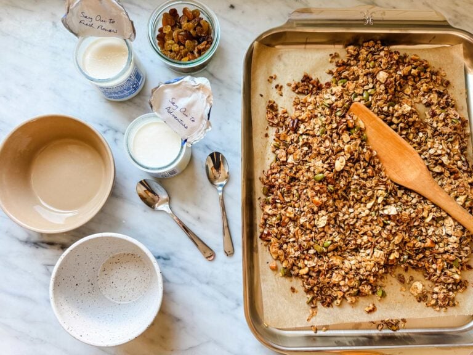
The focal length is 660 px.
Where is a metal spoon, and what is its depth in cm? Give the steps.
Location: (218, 182)
Endpoints: (214, 151), (230, 255)
Size in the image = √((230 - 214)² + (255 - 151)²) = 105 px
Physical size ≈ 13.6 cm
Depth = focal length × physical size / size in the image = 660 × 13.6 / 105 = 85.5 cm
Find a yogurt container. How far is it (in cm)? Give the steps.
Location: (170, 126)
Endpoints: (143, 170), (202, 77)
Size in the image = √((202 - 143)² + (170 - 77)²) = 110 px
Physical size ≈ 13.1 cm
Depth = focal length × physical size / size in the image = 660 × 13.1 / 110 = 78.6 cm
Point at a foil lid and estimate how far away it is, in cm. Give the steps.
Location: (184, 106)
Endpoints: (167, 81), (204, 135)
Size in the image = √((204 - 167)² + (135 - 81)²) = 65 px
Physical size ≈ 7.6 cm
Depth = focal length × physical size / size in the image = 660 × 7.6 / 65 = 77.2 cm
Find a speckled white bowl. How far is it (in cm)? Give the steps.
Location: (106, 289)
Endpoints: (68, 331), (144, 246)
Size in the image = √((144 - 68)² + (331 - 246)²) = 114 px
Physical size ≈ 14.1 cm
Depth = focal length × physical size / size in the image = 660 × 14.1 / 114 = 81.6 cm
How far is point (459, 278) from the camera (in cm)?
80.9
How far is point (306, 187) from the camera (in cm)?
80.6
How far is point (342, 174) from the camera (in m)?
0.799
